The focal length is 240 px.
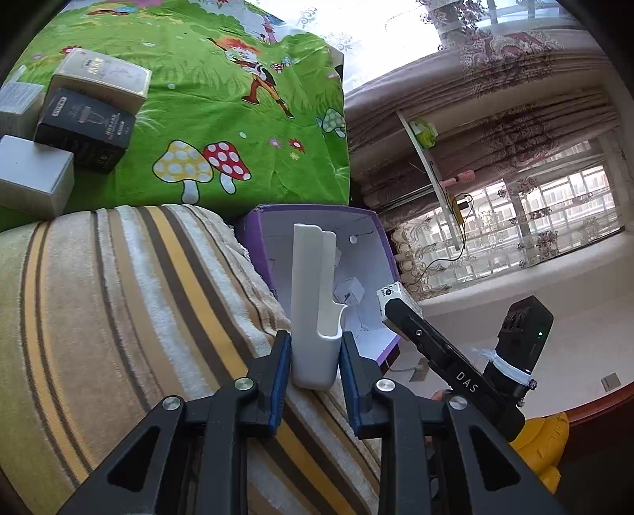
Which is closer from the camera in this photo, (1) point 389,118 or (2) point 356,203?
(1) point 389,118

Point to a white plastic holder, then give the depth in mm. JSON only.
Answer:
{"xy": [314, 309], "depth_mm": 98}

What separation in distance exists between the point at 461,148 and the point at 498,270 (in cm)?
87.0

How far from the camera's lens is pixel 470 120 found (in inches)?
41.27

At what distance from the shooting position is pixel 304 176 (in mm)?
336

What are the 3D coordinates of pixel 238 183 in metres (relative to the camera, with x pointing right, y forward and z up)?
(-0.081, 0.244, 0.098)

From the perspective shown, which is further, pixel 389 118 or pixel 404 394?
pixel 389 118

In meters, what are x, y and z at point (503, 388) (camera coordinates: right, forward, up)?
(0.148, 0.130, -0.089)

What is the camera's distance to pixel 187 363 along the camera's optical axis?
0.287 feet

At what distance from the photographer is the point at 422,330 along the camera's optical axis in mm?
169

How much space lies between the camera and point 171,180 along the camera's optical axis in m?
0.18

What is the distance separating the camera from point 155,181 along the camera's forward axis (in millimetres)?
173

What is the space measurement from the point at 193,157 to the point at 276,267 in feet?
0.65

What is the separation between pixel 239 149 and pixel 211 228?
14.4cm

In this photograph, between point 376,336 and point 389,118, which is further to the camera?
point 389,118

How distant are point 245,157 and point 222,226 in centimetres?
12.1

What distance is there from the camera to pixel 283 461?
8.2 cm

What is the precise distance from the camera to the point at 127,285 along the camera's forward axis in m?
0.09
